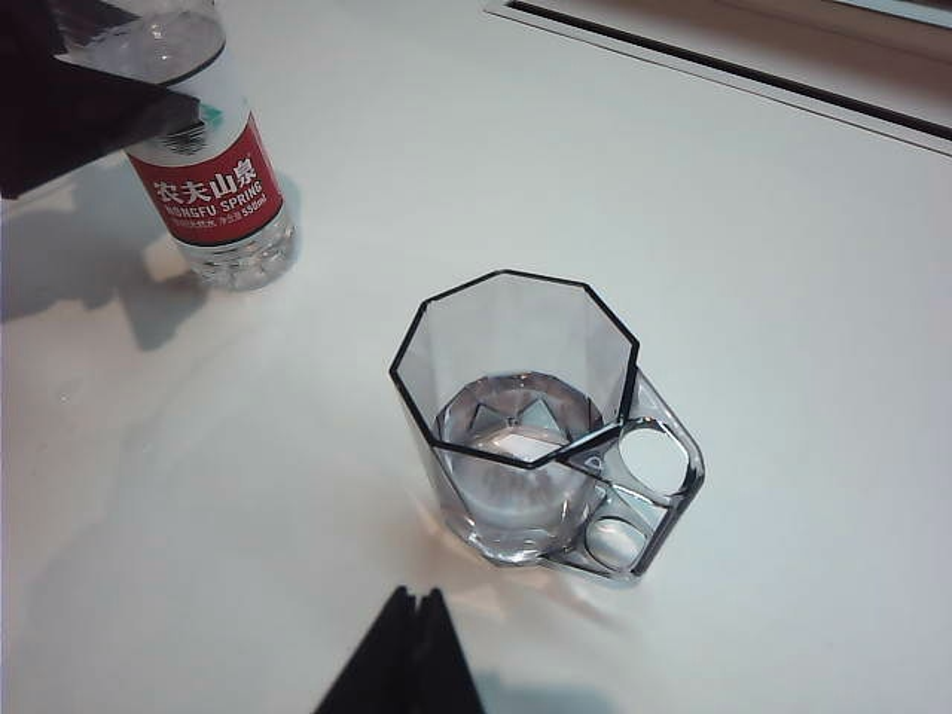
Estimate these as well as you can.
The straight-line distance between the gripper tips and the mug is 7.4 inches.
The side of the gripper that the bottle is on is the left.
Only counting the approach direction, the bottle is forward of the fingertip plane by 9.6 inches.
